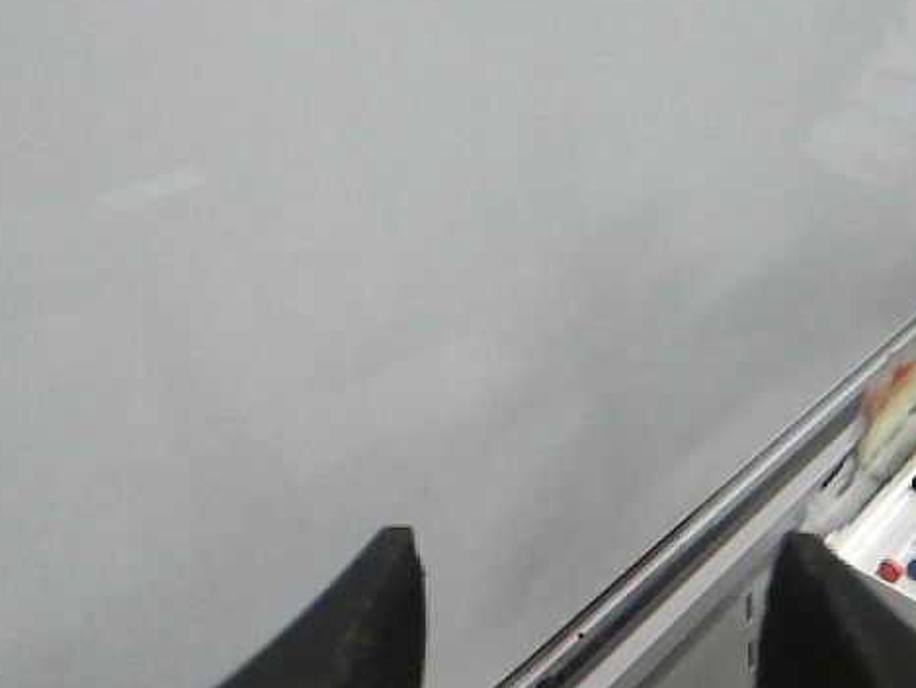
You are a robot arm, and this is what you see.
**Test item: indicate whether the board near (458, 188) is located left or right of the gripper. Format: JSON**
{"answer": "left"}

